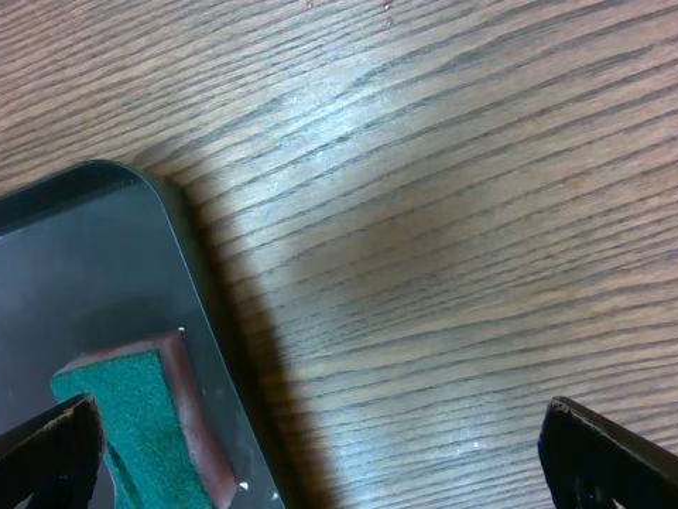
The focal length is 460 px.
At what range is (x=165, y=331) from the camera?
0.221 metres

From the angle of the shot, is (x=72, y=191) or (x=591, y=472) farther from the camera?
(x=72, y=191)

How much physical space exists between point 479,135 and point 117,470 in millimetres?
221

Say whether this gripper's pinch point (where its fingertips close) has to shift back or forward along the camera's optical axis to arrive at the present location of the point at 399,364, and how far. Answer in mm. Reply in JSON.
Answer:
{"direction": "forward", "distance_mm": 126}

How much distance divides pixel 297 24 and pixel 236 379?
15.2 centimetres

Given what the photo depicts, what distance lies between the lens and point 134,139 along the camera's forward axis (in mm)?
205

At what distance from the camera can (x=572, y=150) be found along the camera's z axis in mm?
197

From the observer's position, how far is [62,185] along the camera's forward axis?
0.187 meters

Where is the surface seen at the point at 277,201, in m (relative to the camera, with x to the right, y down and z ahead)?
(-0.028, -0.024, 0.208)

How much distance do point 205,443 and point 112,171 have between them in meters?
0.134

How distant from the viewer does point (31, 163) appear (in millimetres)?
210

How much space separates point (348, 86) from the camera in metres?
0.196

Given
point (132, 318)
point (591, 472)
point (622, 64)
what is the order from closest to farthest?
1. point (591, 472)
2. point (622, 64)
3. point (132, 318)

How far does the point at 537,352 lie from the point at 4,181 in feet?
0.872

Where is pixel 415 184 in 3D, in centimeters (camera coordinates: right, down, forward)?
(3.4, -3.1, 20.3)

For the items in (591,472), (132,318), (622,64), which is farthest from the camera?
(132,318)

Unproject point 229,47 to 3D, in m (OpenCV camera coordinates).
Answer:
(-0.047, -0.089, 0.195)

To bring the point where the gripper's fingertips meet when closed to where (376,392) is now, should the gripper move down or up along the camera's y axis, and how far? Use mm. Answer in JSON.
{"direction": "down", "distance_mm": 33}

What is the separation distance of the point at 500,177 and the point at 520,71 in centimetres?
4.4

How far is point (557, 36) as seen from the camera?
0.188 metres

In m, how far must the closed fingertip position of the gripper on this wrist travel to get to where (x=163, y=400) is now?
0.130

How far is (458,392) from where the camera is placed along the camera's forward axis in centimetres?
22.2

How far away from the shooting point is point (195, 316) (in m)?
0.218

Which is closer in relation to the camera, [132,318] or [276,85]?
[276,85]

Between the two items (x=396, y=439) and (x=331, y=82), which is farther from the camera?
(x=396, y=439)

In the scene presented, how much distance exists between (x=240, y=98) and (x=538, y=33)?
127 millimetres

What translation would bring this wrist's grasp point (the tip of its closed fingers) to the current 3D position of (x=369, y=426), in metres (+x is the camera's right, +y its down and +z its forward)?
(0.019, 0.051, 0.133)
